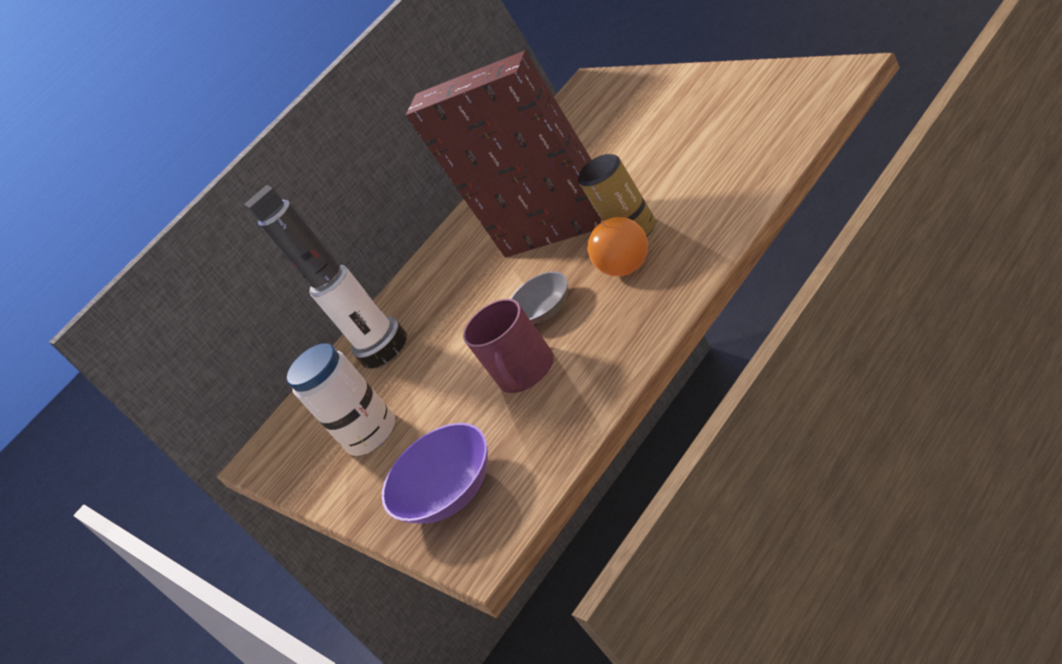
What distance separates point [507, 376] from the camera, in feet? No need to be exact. Maybe 5 ft.
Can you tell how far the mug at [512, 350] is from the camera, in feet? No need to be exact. I'd say 5 ft.
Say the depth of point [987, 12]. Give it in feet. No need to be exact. It's about 10 ft away.
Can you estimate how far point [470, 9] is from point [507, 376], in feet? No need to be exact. Somewhere around 3 ft.
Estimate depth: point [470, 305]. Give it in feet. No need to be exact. About 6 ft.
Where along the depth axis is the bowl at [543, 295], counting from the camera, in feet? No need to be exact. Depth: 6 ft.
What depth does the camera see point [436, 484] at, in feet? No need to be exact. About 5 ft.
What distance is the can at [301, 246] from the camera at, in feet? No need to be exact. It's 6 ft away.
